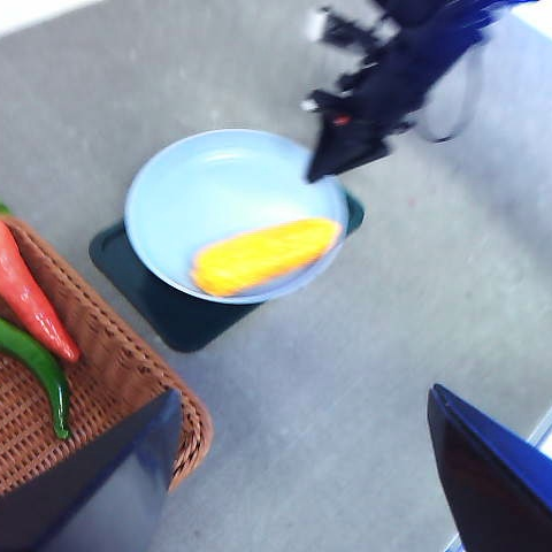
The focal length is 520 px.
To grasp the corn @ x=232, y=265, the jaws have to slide left.
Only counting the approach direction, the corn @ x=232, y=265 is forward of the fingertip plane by 35.8 centimetres.
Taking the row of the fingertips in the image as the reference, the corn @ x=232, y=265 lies above it.
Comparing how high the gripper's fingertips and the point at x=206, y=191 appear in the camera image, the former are lower.
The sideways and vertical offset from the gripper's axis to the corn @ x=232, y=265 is 7.0 centimetres to the left and 9.0 centimetres down.
